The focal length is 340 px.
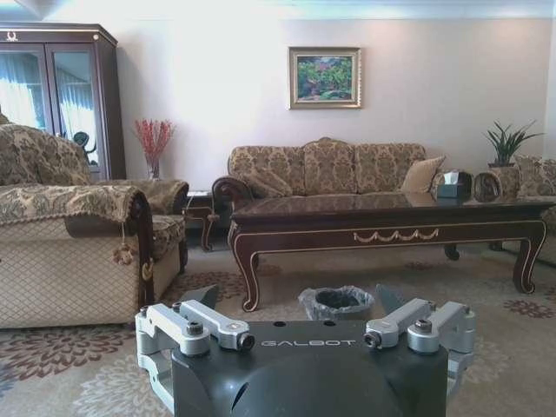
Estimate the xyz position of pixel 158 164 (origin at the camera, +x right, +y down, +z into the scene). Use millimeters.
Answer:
(-1275, -515, 3597)

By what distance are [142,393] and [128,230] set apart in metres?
0.648

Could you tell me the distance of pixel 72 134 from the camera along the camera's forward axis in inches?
127.92

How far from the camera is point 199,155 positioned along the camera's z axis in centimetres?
375.3

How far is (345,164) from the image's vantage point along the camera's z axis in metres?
3.568

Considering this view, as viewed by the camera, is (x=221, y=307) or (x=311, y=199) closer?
(x=221, y=307)

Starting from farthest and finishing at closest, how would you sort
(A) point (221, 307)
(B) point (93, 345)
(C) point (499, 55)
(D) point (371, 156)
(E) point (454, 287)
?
(C) point (499, 55) → (D) point (371, 156) → (E) point (454, 287) → (A) point (221, 307) → (B) point (93, 345)

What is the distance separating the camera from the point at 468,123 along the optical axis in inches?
153.94

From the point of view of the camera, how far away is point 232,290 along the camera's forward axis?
6.872ft

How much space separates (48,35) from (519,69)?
4919mm

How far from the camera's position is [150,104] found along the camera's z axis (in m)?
3.652

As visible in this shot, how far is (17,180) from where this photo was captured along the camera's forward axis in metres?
1.566

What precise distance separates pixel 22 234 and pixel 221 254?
172.9cm

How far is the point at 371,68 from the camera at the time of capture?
376.4 cm

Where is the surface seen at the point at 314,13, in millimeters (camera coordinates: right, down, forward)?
(380, -2152, 3651)

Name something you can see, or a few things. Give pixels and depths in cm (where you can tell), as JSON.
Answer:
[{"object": "bin", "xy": [337, 302]}, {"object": "table", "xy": [383, 223], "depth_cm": 176.3}]

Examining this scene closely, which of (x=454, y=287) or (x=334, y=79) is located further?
(x=334, y=79)

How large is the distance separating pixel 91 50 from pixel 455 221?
3371 millimetres
